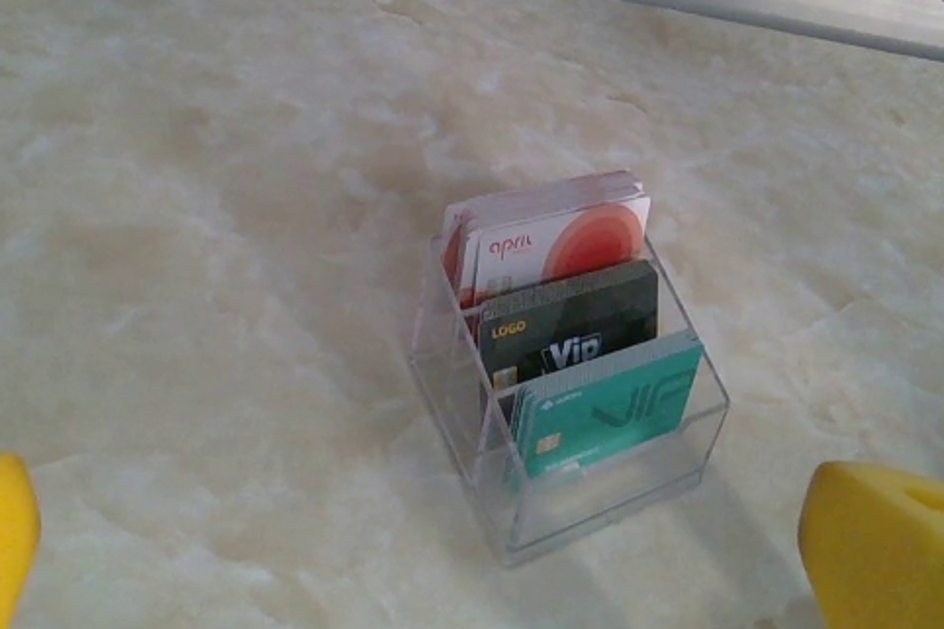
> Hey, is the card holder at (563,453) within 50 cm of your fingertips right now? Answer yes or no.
Yes.
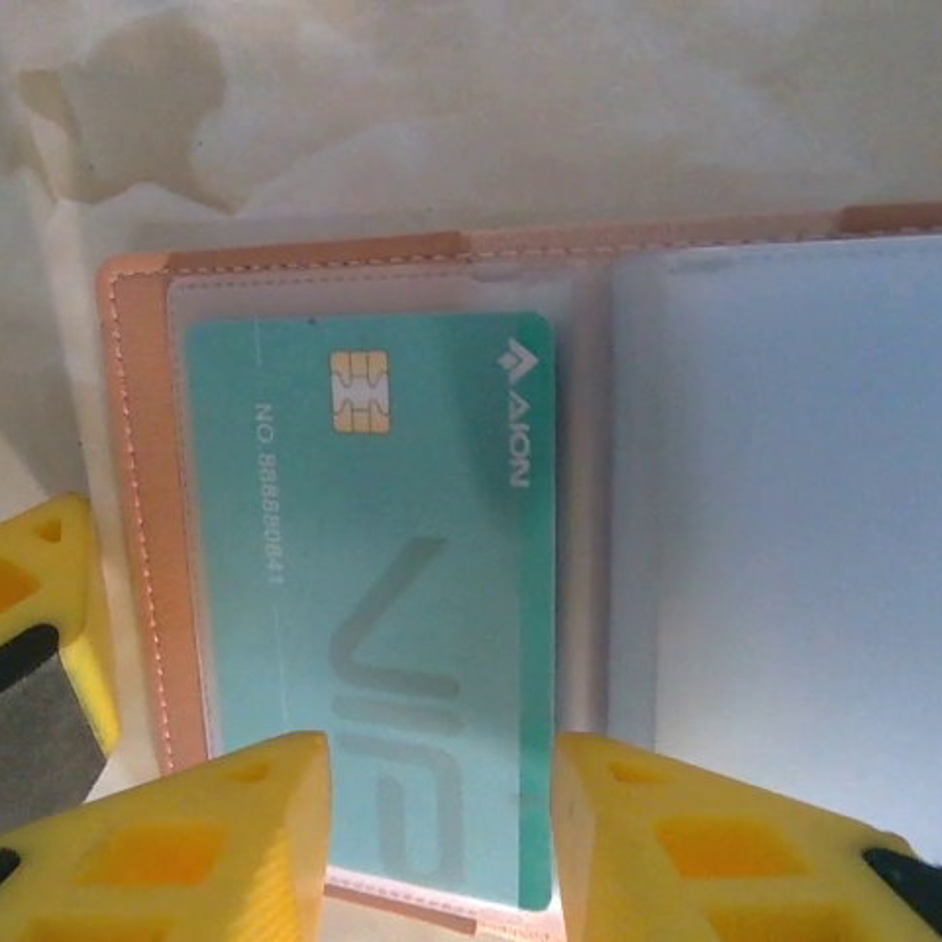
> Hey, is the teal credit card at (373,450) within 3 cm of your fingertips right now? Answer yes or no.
No.
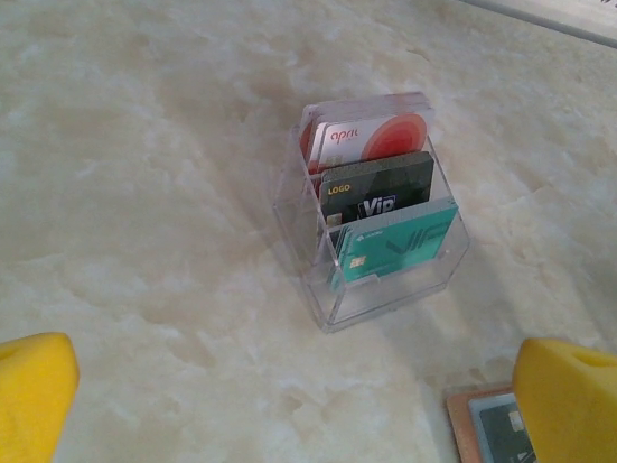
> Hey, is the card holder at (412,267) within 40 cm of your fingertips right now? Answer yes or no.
Yes.
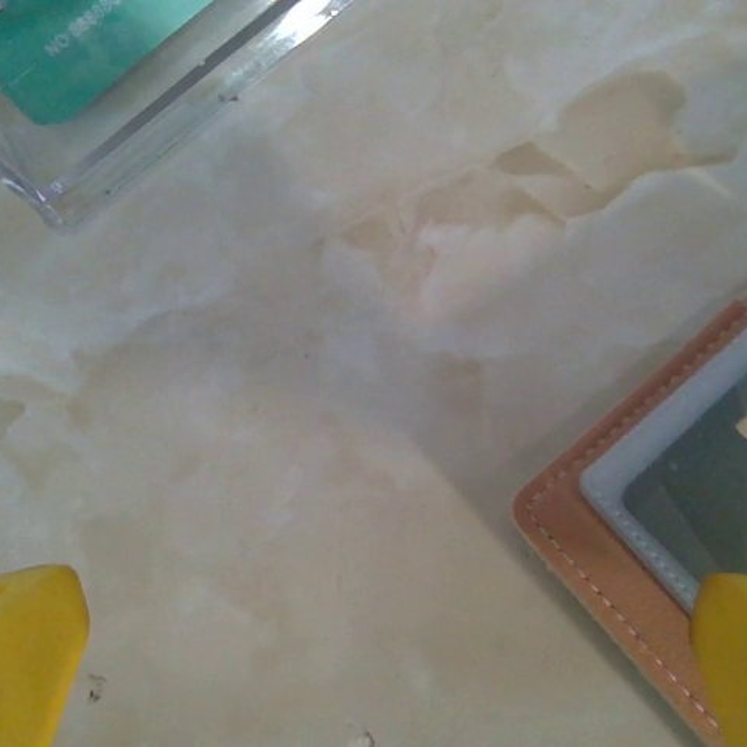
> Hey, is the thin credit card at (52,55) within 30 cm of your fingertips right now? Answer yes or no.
Yes.
